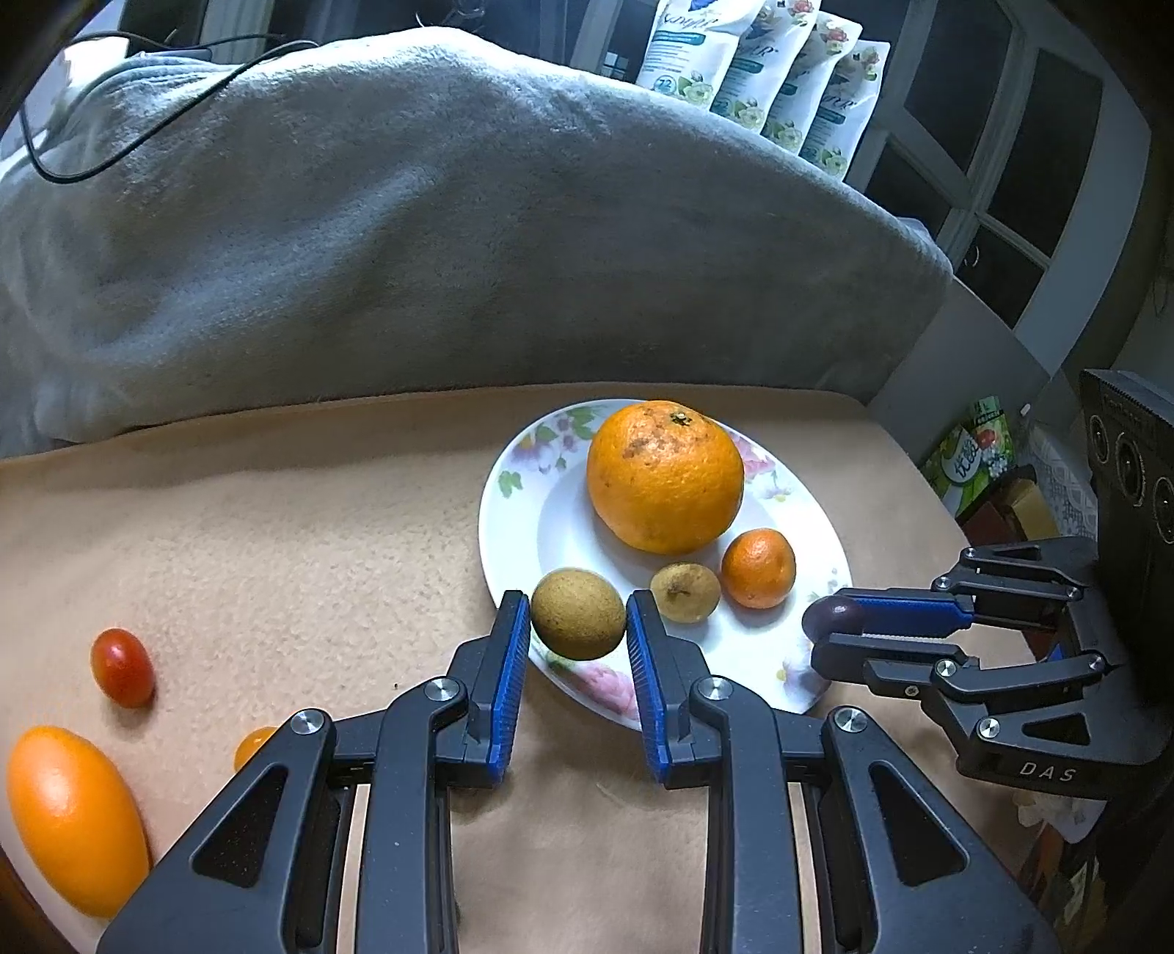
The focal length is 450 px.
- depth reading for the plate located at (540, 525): 192 mm.
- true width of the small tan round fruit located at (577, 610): 25 mm.
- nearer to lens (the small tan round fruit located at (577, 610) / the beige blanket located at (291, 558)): The small tan round fruit.
